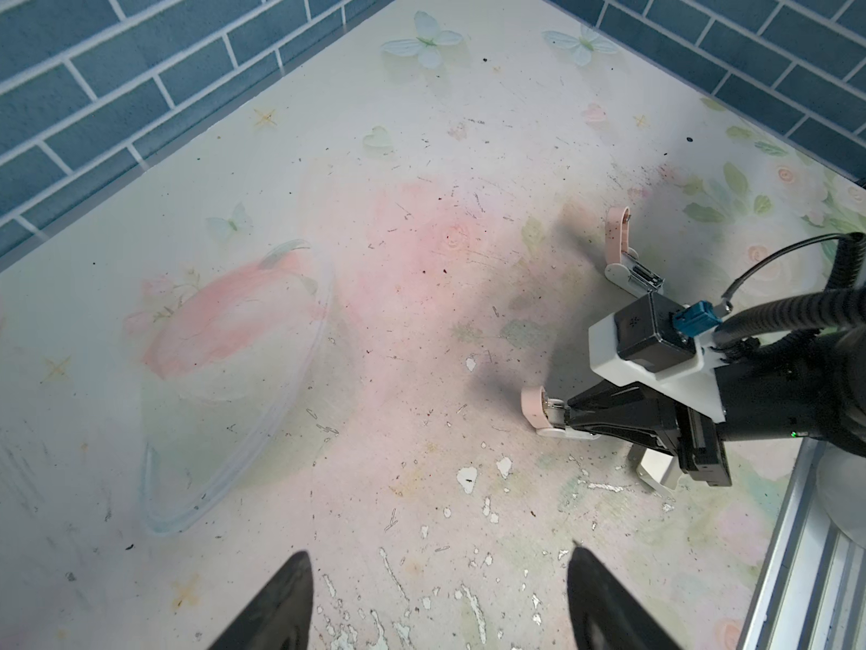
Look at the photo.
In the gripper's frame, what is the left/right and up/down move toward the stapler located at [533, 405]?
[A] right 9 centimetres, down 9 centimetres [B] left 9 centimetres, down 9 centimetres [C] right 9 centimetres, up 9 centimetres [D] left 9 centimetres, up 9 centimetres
A
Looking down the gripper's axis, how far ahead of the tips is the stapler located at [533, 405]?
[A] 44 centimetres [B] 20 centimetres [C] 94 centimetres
B
